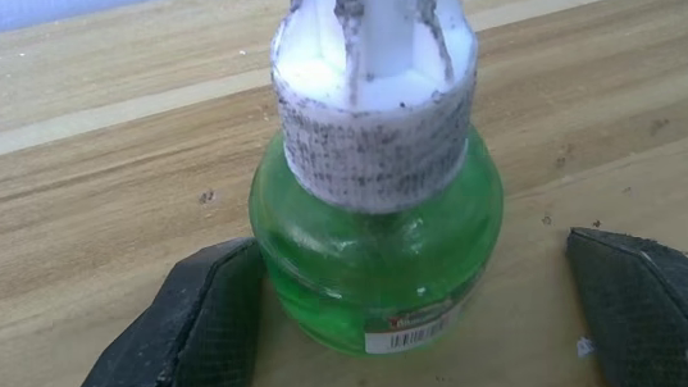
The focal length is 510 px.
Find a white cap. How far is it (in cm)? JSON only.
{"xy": [376, 44], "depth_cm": 5.4}
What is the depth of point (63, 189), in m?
0.122
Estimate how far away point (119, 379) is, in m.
0.061
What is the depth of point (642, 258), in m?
0.081
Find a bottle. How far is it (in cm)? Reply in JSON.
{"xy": [376, 196], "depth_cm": 6.5}
